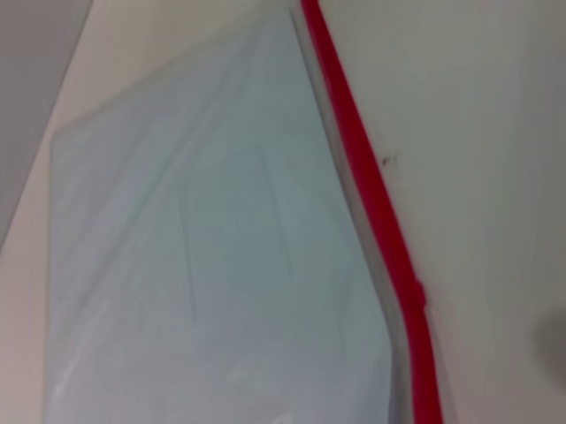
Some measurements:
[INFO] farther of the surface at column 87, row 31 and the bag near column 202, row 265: surface at column 87, row 31
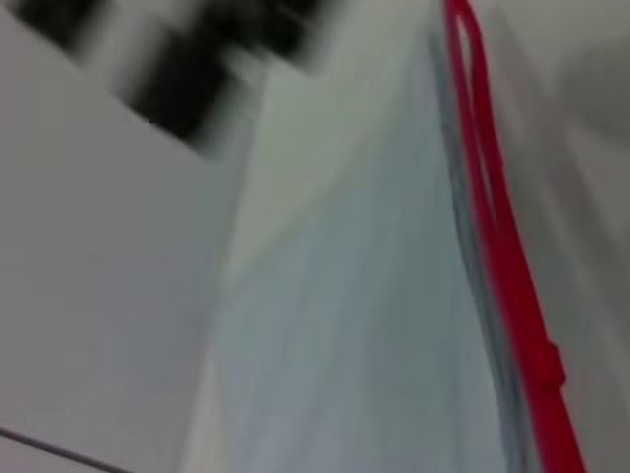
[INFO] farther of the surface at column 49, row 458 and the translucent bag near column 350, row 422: surface at column 49, row 458
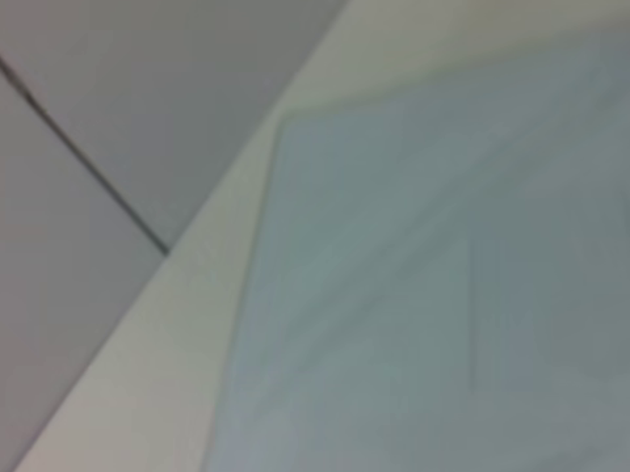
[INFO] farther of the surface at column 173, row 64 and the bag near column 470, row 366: surface at column 173, row 64
